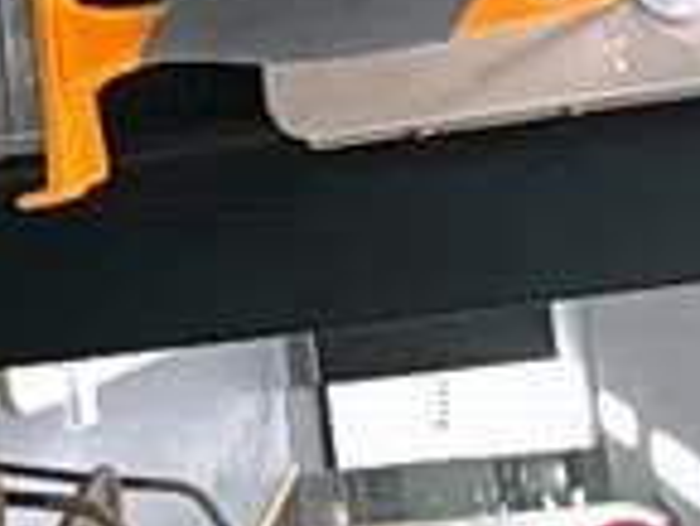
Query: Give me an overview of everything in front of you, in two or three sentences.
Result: A wide, dark band crosses the middle of a blurry, tilted view, with orange, grey and beige parts above it. Below it is a white rectangular object with small dark marks, next to pale grey surfaces. Dark curved bars show at the lower left, and there is a cluttered area along the bottom edge.
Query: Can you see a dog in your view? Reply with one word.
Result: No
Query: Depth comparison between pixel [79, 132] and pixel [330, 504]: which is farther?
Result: pixel [330, 504]
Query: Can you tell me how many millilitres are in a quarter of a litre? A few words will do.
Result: 250 millilitres
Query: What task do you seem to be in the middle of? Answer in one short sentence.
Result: The task isn't clear from this view, as nothing is plainly being held or moved.
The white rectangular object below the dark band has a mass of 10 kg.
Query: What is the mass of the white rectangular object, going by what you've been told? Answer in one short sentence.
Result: The white rectangular object has a mass of 10 kg.
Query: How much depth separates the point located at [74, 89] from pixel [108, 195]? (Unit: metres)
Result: 0.124
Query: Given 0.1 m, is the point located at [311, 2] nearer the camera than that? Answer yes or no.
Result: No
